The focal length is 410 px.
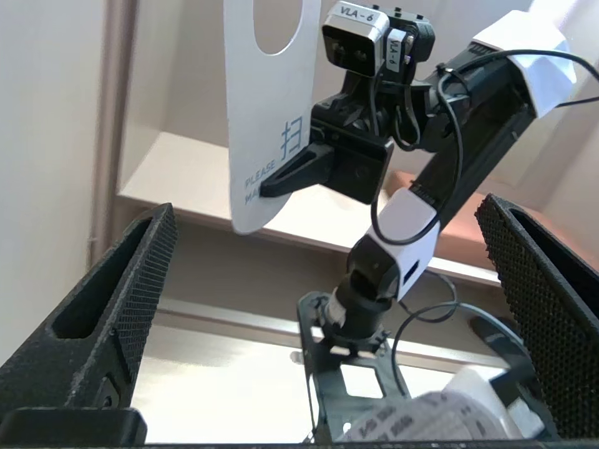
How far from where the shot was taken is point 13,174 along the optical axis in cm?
51.1

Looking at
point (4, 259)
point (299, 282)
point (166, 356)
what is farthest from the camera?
point (299, 282)

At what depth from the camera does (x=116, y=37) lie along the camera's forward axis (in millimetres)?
709

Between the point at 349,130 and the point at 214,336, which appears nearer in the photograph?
the point at 349,130

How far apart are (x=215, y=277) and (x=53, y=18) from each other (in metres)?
0.913

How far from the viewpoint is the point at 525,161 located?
1437mm

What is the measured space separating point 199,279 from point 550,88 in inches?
42.52

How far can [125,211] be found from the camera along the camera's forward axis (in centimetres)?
97.8

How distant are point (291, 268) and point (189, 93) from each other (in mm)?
629

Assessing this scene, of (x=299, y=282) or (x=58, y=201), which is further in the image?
(x=299, y=282)

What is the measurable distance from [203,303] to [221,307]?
54mm

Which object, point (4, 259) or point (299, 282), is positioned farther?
point (299, 282)

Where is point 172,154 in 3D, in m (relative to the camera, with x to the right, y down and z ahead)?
(-0.368, -0.202, 1.169)

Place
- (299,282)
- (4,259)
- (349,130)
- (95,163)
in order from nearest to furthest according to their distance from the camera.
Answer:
(349,130)
(4,259)
(95,163)
(299,282)

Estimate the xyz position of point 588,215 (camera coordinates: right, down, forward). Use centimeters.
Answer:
(94.1, -2.9, 132.9)

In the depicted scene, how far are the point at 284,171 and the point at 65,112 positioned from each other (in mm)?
496

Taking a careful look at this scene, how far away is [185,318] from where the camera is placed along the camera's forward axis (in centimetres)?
118.4

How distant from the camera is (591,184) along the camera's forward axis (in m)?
1.330

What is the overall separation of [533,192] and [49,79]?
4.947 ft

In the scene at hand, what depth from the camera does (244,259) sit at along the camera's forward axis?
132.6 centimetres

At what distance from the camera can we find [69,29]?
0.576 meters

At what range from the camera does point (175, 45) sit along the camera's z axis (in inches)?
44.20

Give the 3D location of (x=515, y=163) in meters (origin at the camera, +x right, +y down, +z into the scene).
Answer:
(0.758, -0.214, 1.440)
